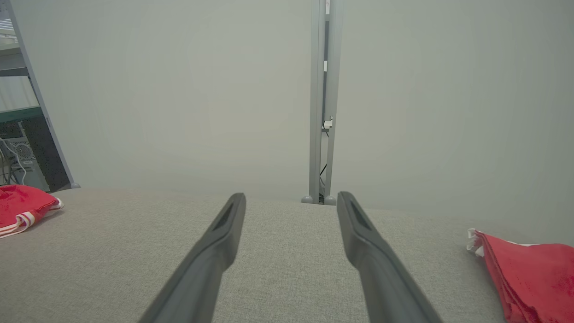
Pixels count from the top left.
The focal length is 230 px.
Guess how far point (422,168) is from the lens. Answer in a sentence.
It's 25.8 in away.
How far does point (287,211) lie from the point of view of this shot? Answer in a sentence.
It's roughly 16.6 in from the lens.
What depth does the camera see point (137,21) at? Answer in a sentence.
The depth is 26.3 in.
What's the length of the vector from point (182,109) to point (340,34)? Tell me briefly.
About 20.1 in apart.
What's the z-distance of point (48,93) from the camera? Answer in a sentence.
It's 31.4 in away.
